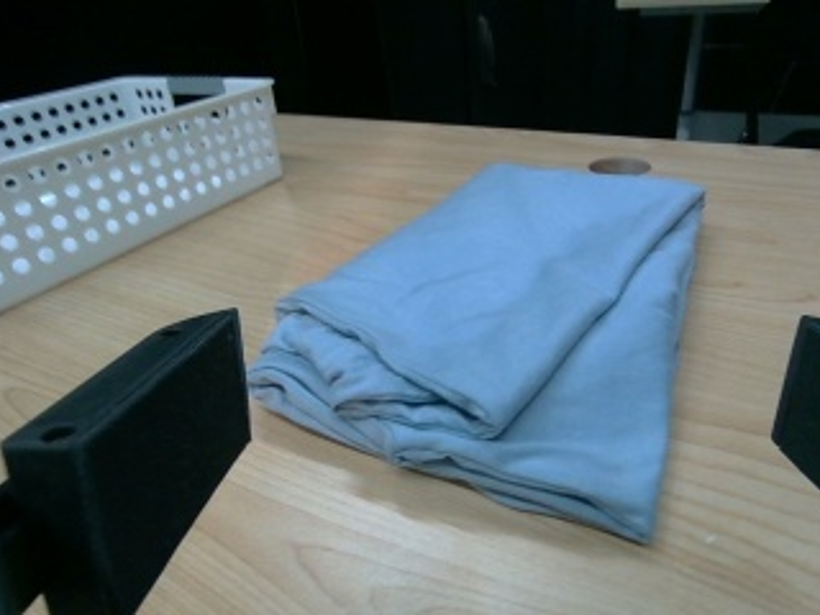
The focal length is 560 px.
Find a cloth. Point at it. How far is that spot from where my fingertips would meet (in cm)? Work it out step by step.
Where the fingertips would meet: at (496, 339), depth: about 11.2 cm
Cloth: at (513, 319), depth: about 22.7 cm
Forward = object depth - fingertip depth = 22.7 - 11.2 = 11.5 cm
Right of the fingertips: about 1.6 cm
Down from the fingertips: about -0.2 cm
Total distance = sqrt(forward^2 + right^2 + down^2) = sqrt(11.5^2 + 1.6^2 + (-0.2)^2) = 11.6 cm
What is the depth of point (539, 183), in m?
0.355
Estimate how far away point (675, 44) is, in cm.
161.3
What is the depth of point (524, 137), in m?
0.569
